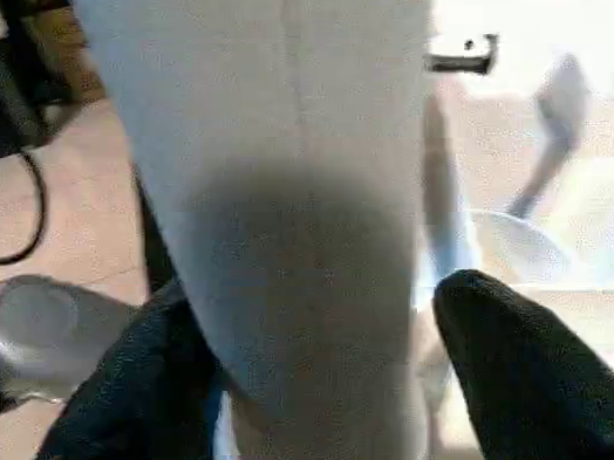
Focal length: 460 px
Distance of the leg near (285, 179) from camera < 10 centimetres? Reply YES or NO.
YES.
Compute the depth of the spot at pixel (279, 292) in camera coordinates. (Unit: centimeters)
7 centimetres.
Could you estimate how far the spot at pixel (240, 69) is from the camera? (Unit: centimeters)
5 centimetres.
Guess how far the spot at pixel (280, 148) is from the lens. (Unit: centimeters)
6 centimetres.
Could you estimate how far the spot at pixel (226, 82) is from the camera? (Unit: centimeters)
5 centimetres.
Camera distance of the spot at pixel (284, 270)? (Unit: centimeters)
7 centimetres.
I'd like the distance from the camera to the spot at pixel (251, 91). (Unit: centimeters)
5 centimetres.
